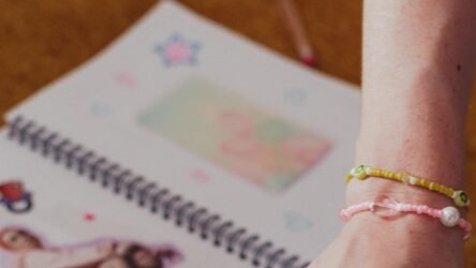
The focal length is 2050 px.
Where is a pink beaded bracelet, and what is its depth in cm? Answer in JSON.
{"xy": [413, 208], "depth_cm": 93.9}
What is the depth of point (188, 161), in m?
1.244
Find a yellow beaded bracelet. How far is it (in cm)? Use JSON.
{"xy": [410, 181], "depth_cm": 94.8}
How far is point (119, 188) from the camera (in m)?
1.215
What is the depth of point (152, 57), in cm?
133.0
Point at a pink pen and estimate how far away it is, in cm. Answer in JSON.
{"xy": [285, 2], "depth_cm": 141.1}
